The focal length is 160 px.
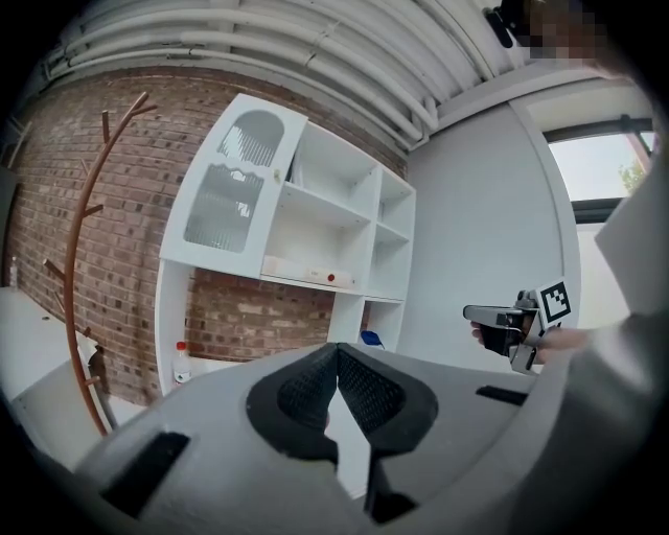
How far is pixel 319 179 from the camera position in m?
0.794

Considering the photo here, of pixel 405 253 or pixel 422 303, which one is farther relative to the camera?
pixel 422 303

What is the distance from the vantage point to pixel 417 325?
99.9 cm

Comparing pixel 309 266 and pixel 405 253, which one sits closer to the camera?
pixel 309 266

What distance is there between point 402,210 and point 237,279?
3.212 ft

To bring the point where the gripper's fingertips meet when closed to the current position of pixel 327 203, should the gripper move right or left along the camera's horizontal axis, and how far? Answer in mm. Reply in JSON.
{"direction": "left", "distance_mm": 35}

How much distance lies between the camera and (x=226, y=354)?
0.637m

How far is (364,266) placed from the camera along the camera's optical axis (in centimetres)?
64.6

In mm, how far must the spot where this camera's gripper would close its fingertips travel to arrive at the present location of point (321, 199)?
531

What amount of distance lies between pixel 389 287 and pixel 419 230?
617 mm

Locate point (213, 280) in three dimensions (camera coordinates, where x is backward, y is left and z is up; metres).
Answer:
(-0.625, 0.560, -0.067)

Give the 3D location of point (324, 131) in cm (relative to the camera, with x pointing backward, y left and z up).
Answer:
(-54.8, 4.3, 57.4)

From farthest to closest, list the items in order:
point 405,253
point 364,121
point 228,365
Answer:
point 364,121
point 405,253
point 228,365

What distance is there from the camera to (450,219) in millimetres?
959

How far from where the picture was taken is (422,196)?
1.166 metres

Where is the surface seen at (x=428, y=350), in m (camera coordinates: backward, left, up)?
(-0.892, -0.624, -0.568)

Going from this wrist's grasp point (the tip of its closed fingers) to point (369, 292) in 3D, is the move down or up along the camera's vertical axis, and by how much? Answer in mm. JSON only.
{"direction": "down", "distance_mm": 57}

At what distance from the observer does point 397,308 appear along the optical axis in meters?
0.783

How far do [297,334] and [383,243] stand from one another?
745mm

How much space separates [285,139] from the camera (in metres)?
0.456

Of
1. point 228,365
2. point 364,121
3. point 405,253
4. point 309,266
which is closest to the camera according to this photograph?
point 309,266

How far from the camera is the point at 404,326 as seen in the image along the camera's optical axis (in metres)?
1.080

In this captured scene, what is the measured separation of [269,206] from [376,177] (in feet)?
1.761

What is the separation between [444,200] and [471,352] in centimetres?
106.1

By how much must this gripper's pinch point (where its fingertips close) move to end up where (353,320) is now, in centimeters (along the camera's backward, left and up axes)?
(-54.9, -7.5, -18.2)

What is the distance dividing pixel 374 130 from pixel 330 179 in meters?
0.891

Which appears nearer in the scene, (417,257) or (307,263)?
(307,263)
